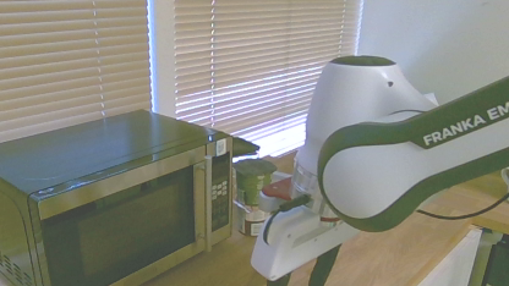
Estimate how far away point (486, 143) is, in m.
0.356
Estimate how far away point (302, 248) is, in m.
0.587
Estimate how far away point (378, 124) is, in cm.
43.1
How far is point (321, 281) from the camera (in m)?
0.692
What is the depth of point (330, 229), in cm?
61.6
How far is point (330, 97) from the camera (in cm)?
51.2
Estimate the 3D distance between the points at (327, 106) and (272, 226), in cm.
14.2
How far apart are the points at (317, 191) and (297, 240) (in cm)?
6.3
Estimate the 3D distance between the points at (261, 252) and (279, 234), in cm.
3.5
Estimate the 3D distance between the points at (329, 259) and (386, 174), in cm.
29.1
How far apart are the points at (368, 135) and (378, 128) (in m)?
0.009
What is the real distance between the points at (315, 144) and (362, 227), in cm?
13.5
